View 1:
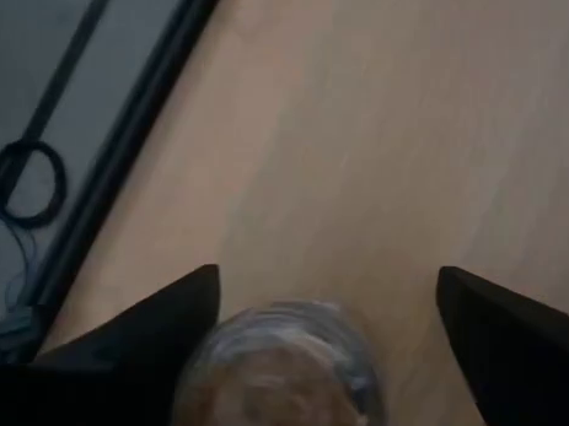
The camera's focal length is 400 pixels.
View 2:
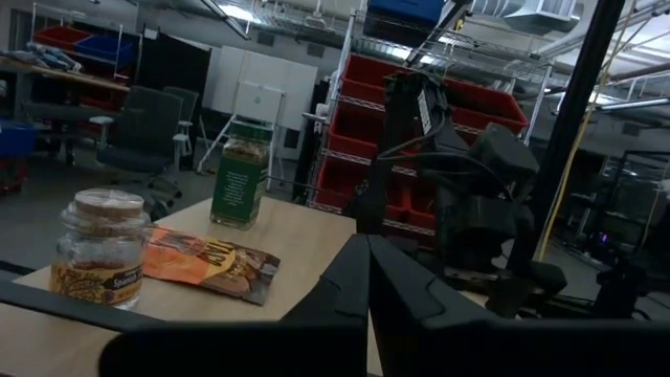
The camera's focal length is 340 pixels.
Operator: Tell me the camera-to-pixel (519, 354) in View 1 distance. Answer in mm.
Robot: roughly 72 millimeters
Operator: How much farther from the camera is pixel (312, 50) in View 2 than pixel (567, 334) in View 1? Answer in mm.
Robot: 4711 millimeters
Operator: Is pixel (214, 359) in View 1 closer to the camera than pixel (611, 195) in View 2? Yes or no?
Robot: yes
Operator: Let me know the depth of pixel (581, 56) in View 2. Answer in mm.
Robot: roughly 647 millimeters
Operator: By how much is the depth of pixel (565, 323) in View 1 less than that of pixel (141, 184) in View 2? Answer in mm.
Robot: 3271 millimeters
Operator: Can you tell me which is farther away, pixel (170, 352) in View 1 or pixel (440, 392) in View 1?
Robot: pixel (440, 392) in View 1
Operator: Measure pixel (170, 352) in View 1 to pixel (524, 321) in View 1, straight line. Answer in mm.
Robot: roughly 66 millimeters
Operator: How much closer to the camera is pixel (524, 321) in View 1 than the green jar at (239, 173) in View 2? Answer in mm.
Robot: 292 millimeters
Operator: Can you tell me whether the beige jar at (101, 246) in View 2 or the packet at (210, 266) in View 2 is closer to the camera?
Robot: the beige jar
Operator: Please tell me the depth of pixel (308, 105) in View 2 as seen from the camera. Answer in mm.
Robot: roughly 4670 millimeters
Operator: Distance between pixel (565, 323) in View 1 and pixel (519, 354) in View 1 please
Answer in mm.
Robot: roughly 10 millimeters
